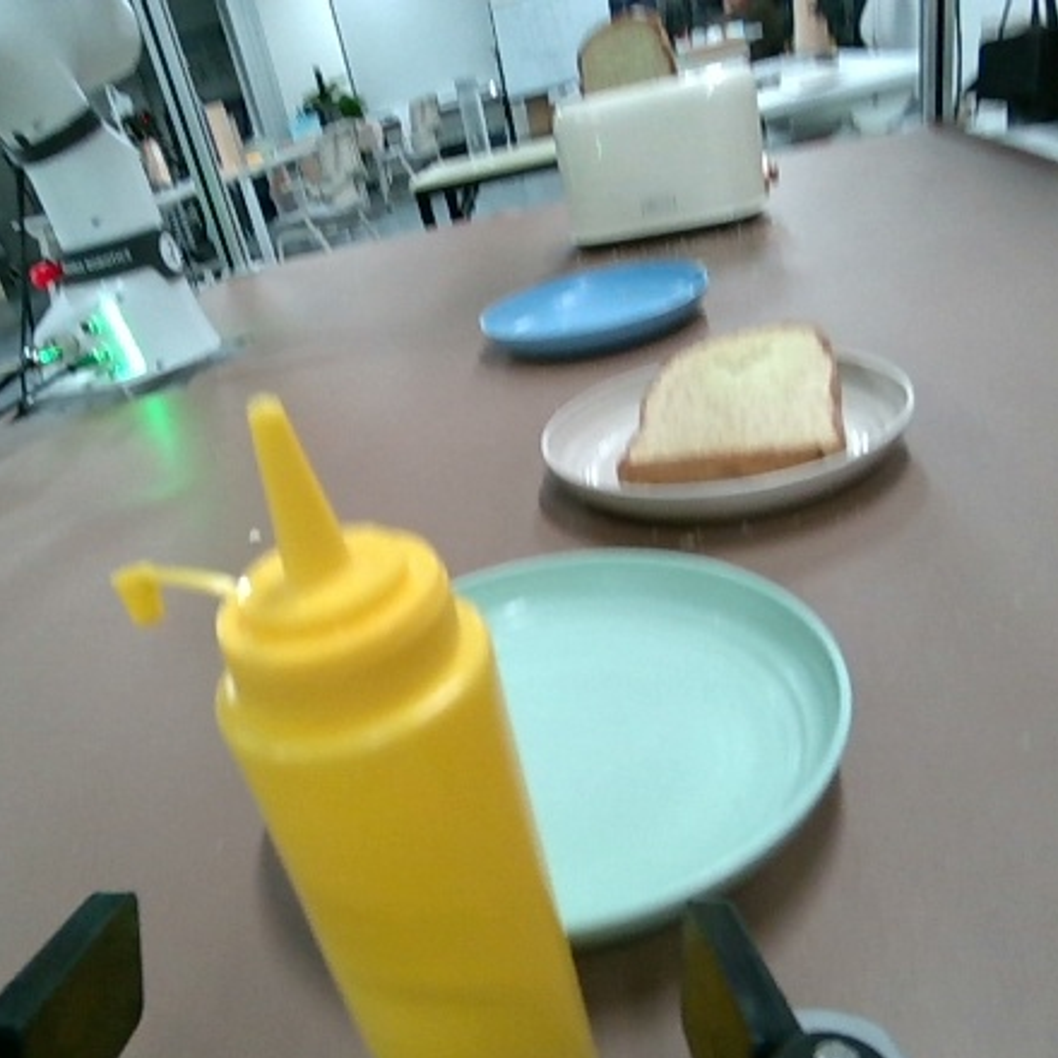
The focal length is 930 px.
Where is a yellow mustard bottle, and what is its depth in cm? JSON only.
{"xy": [361, 710], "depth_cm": 13.9}
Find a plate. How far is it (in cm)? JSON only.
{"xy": [676, 686], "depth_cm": 34.6}
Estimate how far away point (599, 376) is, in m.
0.695
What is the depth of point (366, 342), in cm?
95.0
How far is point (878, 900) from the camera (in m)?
0.251
